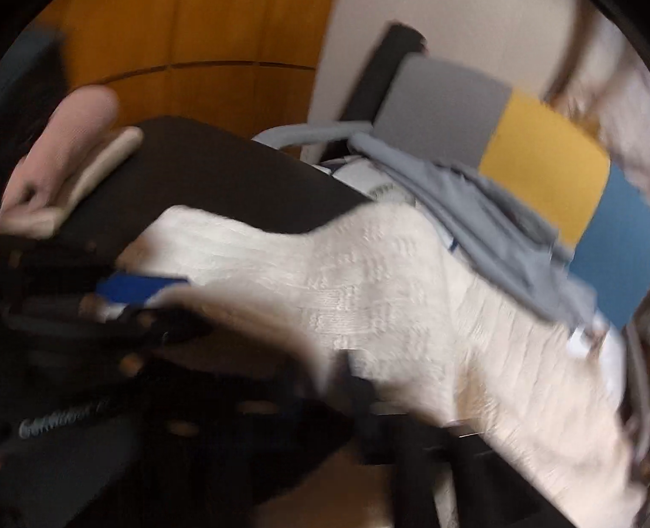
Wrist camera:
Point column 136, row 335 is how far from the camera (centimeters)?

Close to 7.0 cm.

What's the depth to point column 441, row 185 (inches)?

It's about 23.1 in away.

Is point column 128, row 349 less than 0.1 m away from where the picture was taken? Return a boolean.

true

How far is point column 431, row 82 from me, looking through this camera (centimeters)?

The camera is 65.6 cm from point column 431, row 82.

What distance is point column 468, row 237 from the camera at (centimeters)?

Depth: 50.8 cm.

